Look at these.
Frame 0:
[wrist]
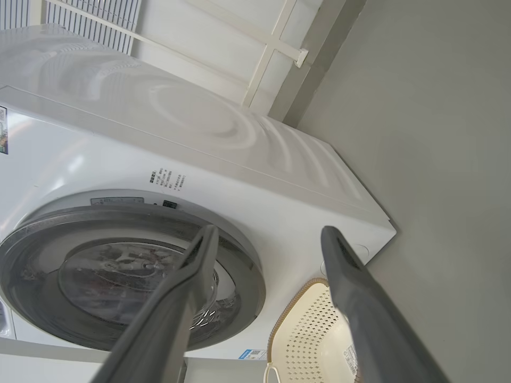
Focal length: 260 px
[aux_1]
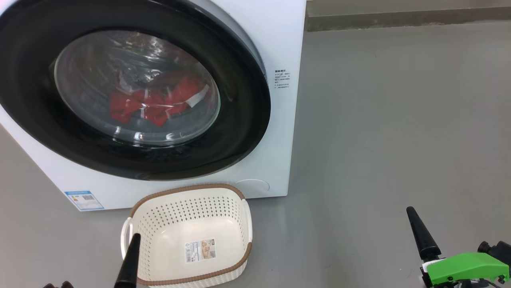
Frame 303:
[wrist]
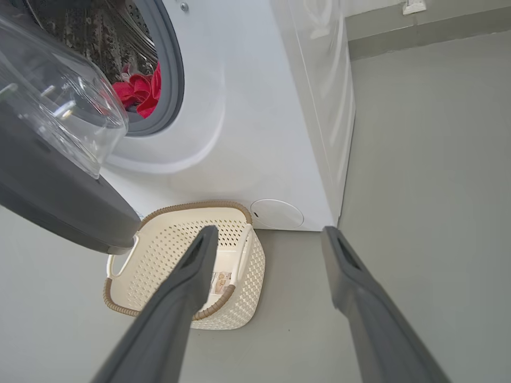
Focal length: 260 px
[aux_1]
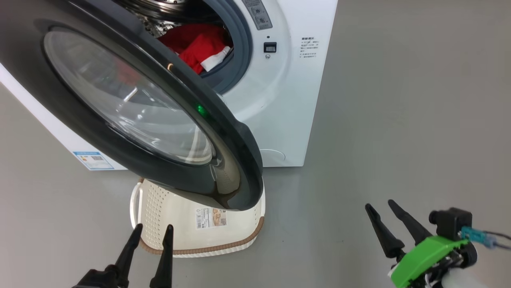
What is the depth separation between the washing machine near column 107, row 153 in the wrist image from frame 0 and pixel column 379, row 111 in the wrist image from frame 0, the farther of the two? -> 15 inches
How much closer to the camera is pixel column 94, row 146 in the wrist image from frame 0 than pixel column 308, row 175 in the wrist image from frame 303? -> 2 inches
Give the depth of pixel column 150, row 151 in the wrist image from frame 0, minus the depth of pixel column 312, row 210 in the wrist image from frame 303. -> -4 inches
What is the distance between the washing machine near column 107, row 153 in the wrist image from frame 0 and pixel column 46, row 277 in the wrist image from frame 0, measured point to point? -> 11 inches
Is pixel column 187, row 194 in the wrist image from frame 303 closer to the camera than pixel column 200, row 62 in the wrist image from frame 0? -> yes
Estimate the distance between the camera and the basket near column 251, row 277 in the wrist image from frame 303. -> 18 inches
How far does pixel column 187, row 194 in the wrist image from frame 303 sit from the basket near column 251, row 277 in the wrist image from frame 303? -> 9 inches
